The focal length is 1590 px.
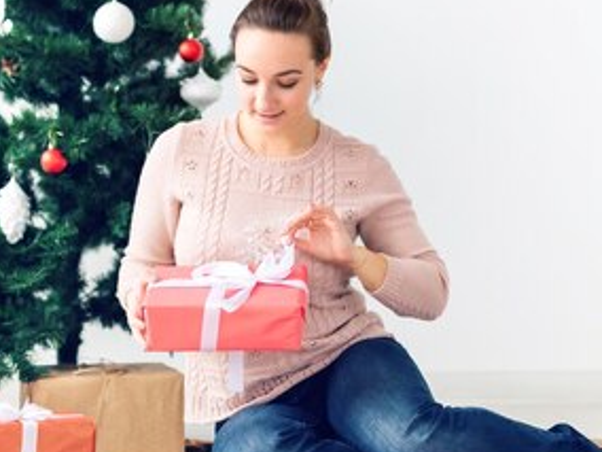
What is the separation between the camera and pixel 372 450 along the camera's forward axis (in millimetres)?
2416

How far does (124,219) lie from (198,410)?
50 centimetres

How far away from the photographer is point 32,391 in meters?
2.87

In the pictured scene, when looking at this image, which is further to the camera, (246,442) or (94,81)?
(94,81)

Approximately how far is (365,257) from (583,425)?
3.87 feet

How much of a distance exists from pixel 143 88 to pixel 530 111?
1.12 m

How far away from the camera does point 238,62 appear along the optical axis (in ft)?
8.22

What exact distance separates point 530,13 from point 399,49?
1.05ft

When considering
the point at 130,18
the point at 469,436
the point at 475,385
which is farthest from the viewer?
the point at 475,385

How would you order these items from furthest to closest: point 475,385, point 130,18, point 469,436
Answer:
point 475,385 → point 130,18 → point 469,436

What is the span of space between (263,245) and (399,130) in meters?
1.23

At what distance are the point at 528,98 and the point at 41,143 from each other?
1.32 metres

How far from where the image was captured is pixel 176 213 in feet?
8.68

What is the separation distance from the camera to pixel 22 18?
9.79ft

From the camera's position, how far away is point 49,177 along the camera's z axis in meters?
2.93

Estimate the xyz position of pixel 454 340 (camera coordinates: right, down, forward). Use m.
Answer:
(0.36, 0.27, 3.74)

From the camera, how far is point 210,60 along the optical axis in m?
3.01

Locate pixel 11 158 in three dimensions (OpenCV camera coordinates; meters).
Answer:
(-0.54, -0.13, 2.92)

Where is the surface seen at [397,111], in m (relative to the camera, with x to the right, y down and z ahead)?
(0.22, -0.27, 3.71)

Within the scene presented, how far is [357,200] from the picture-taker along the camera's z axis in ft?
8.54

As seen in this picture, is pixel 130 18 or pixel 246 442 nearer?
pixel 246 442

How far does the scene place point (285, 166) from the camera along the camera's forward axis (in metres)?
2.61
